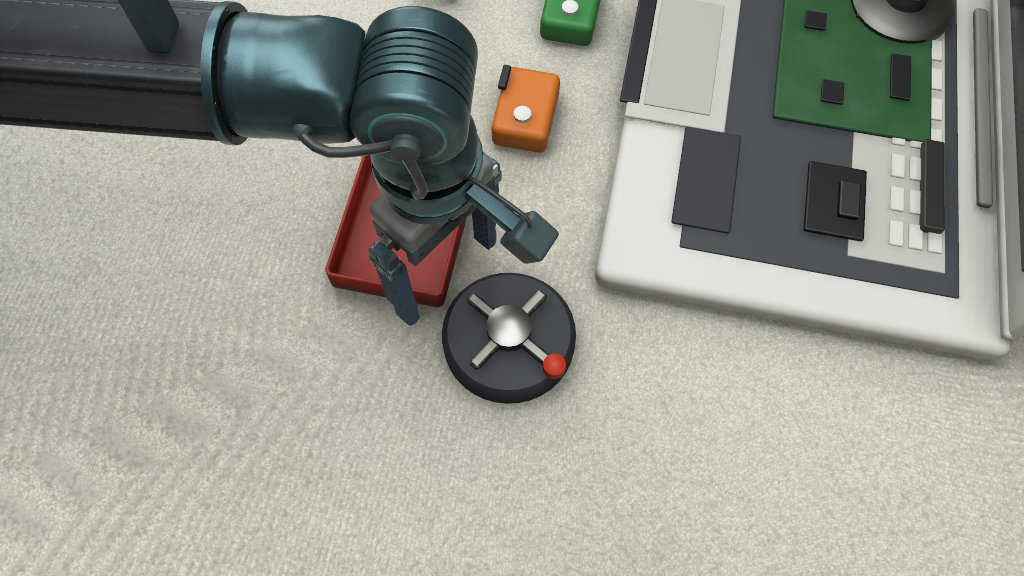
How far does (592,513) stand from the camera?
64.4 centimetres

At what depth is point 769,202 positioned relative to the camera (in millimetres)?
722

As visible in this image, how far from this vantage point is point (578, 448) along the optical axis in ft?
2.180

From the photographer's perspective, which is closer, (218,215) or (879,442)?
(879,442)

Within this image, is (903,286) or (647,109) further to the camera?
(647,109)

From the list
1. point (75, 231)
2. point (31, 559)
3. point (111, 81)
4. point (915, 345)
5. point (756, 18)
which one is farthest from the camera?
point (756, 18)

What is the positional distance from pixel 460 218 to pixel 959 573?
455mm

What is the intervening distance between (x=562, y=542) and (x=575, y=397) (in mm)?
114

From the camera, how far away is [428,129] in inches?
17.17

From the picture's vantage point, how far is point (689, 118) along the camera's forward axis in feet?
2.474

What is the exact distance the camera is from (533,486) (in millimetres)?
652

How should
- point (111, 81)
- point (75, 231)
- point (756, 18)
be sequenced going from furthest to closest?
point (756, 18), point (75, 231), point (111, 81)

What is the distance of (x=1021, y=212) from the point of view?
2.218ft

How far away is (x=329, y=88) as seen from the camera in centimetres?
43.3

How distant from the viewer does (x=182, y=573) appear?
2.051 ft

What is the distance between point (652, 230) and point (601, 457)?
0.195m

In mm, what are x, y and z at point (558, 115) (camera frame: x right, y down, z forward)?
(44, -163, 793)

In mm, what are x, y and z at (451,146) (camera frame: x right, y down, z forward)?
(-33, -76, 453)

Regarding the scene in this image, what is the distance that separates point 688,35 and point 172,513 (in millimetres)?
609

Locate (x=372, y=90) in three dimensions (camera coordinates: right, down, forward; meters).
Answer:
(-0.071, -0.100, 0.428)

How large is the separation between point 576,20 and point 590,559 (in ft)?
1.606

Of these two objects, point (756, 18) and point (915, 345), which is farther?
point (756, 18)

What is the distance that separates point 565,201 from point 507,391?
0.192 meters
